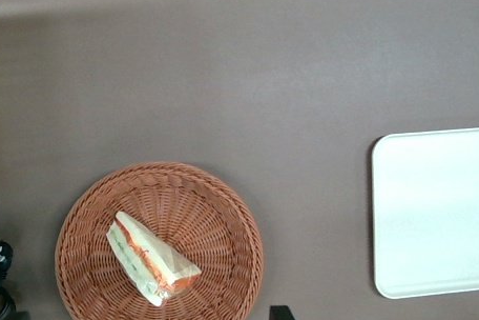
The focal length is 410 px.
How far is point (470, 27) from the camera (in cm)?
62.5
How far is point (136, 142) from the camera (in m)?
0.61
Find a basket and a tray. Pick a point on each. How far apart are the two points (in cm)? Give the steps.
Basket: at (204, 318), depth ≈ 62.1 cm
Tray: at (455, 214), depth ≈ 65.4 cm
Gap in the image plane ≈ 43.4 cm
Depth gap = 65.4 - 62.1 = 3.3 cm
Distance = √(gap in the image plane² + depth gap²) = √(43.4² + 3.3²) = 43.5 cm
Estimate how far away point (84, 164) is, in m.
0.61
